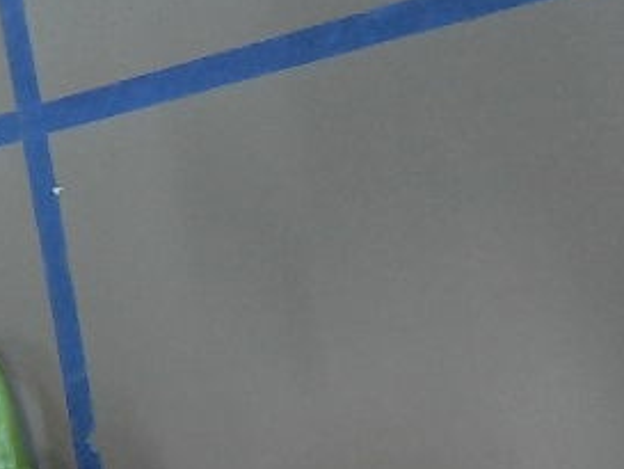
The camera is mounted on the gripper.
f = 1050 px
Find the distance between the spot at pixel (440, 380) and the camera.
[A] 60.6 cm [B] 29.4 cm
[B] 29.4 cm
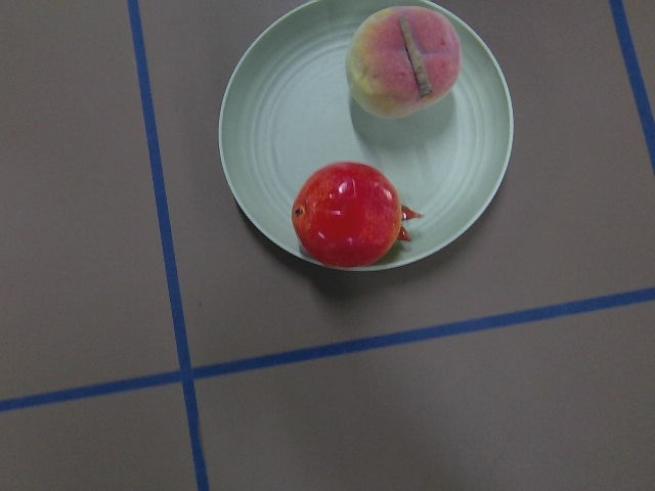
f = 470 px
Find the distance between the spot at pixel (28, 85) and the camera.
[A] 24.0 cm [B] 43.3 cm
[B] 43.3 cm
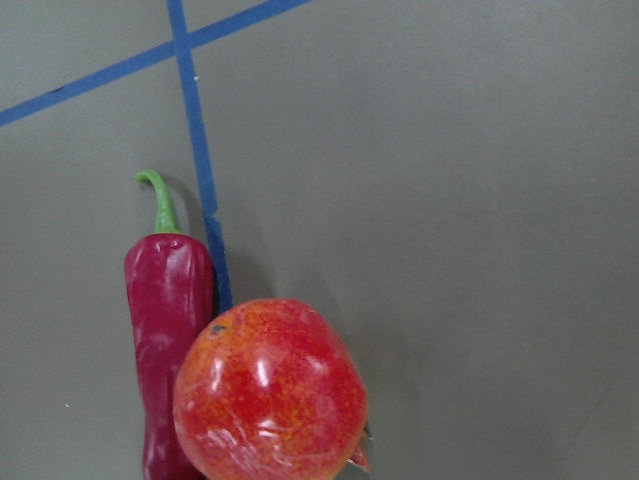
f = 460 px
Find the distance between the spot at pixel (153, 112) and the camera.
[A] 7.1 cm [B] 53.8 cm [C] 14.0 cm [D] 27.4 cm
[D] 27.4 cm
